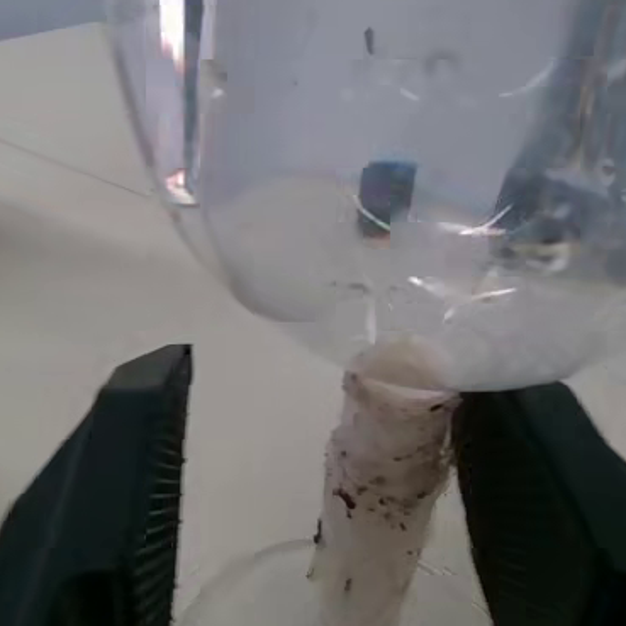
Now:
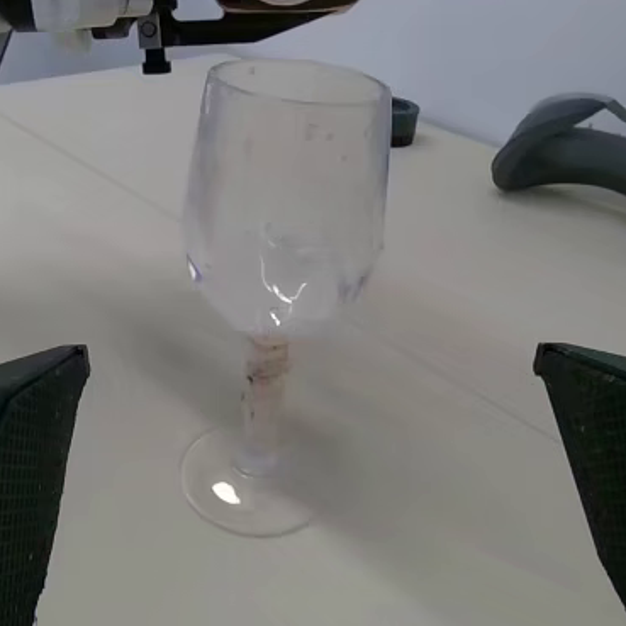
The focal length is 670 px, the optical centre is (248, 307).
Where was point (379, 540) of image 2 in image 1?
out of view
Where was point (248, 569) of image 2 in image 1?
out of view
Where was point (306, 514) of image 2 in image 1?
out of view
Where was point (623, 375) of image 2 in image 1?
on the gripper
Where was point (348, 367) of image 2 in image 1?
hidden
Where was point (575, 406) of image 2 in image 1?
on the gripper
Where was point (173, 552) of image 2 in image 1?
out of view
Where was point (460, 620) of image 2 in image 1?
out of view
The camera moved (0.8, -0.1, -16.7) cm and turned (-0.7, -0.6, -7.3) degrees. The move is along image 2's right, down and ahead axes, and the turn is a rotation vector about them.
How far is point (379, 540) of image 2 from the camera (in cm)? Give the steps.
Same point in image 1: out of view, so can't triangulate
Depth by eye: about 27.2 cm
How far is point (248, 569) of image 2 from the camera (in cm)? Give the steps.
Same point in image 1: out of view, so can't triangulate
Depth by eye: about 25.6 cm
